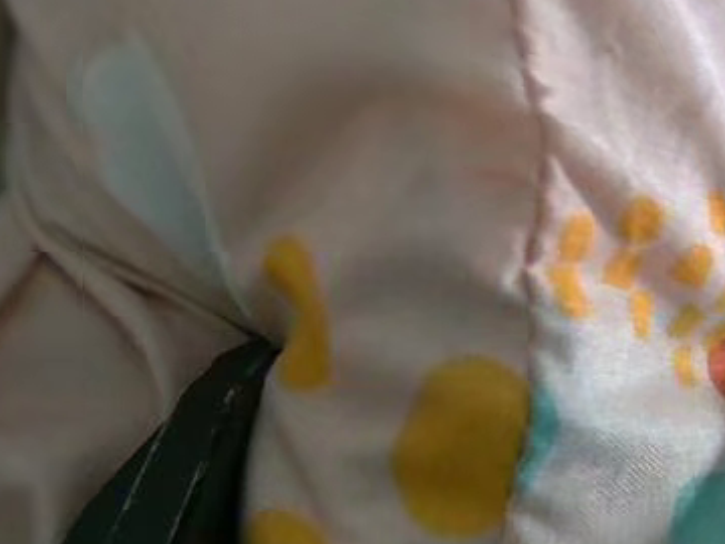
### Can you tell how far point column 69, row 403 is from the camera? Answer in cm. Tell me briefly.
About 10.7 cm from the camera.

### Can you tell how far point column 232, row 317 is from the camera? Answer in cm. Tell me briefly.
About 9.3 cm from the camera.

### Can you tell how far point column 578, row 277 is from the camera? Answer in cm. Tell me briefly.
About 7.0 cm from the camera.

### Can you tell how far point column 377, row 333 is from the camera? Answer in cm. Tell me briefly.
About 7.2 cm from the camera.

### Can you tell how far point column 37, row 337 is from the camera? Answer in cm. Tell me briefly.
About 11.3 cm from the camera.

